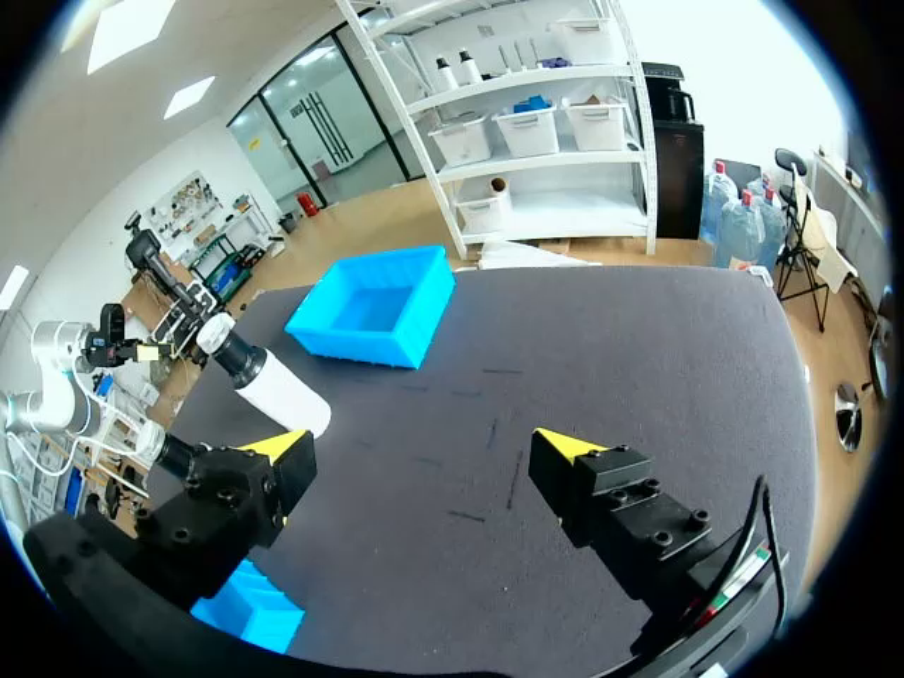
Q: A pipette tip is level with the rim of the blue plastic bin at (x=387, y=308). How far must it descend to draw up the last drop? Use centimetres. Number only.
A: 7.0
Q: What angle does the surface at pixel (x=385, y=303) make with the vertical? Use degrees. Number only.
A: 89
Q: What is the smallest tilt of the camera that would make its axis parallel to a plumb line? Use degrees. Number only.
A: 44
